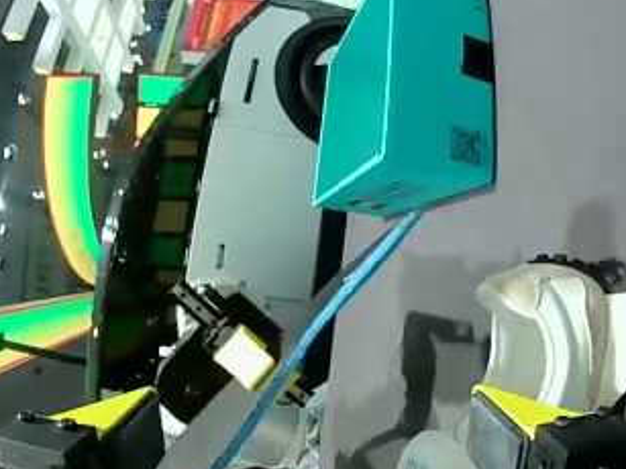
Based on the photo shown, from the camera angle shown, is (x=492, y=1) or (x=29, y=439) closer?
(x=29, y=439)

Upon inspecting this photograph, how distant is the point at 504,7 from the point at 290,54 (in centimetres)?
258.2

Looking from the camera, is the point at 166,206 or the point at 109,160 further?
the point at 109,160

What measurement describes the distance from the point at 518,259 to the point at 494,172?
11.7 centimetres

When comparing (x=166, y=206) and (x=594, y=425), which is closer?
(x=594, y=425)

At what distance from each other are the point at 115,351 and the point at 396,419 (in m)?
2.455

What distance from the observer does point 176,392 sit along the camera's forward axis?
31.1 cm

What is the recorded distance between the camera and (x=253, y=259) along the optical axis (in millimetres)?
2688

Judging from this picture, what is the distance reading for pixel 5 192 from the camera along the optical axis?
556.5 cm

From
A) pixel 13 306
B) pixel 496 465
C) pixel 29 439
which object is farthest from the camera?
pixel 13 306

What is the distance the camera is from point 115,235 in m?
2.586

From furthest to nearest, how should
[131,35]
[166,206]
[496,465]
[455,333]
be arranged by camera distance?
[131,35] → [166,206] → [455,333] → [496,465]

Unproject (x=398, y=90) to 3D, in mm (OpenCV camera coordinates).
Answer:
(91, -155, 441)

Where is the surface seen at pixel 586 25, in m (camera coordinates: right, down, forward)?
(0.254, -0.196, 0.310)

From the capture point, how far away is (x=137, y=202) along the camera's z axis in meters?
2.664

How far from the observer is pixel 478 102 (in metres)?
0.463

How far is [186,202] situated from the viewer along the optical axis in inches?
107.64

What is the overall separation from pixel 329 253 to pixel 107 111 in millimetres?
5364

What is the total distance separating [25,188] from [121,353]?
15.858 feet

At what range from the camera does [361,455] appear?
0.744m

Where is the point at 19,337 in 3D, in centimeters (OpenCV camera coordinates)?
(-478.5, 165.5, 573.2)

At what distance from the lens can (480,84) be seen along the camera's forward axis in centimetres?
46.7

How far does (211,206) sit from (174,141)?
523 mm
